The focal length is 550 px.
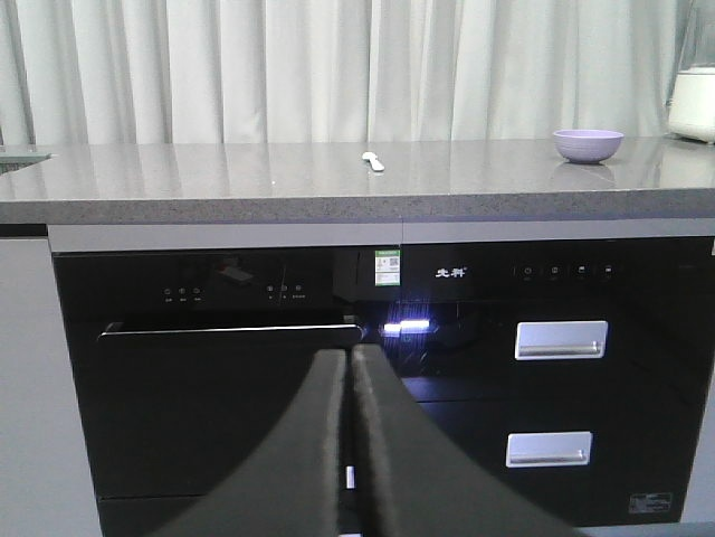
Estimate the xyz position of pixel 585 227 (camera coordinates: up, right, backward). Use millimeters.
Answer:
(28, 383, -886)

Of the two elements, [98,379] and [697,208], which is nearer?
[697,208]

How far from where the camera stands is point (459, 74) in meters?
1.450

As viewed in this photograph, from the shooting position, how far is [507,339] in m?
1.004

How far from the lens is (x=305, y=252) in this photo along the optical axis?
0.939 m

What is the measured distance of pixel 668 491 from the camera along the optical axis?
1081 millimetres

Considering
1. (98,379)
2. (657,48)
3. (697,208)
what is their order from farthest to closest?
(657,48), (98,379), (697,208)

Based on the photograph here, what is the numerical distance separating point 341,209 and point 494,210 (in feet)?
0.828

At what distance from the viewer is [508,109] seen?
149.5 centimetres

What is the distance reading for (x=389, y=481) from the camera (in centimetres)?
7.2

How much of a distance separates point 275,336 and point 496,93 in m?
0.927

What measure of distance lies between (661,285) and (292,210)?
63.0 centimetres

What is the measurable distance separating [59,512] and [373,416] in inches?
48.93

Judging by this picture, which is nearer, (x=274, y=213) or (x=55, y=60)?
(x=274, y=213)

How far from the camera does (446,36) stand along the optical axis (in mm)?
1378

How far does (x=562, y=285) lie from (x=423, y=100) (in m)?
0.692

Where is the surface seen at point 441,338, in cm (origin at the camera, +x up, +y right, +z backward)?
(-16.8, 17.4, -99.9)

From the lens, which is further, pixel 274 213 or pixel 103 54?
pixel 103 54

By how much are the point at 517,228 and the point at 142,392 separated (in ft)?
2.366

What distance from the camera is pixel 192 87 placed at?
145.6 cm

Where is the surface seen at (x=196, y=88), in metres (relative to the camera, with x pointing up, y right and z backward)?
(0.410, -0.391, -1.457)

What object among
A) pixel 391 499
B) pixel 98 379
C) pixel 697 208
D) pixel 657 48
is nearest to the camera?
pixel 391 499

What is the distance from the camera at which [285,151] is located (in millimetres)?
1355
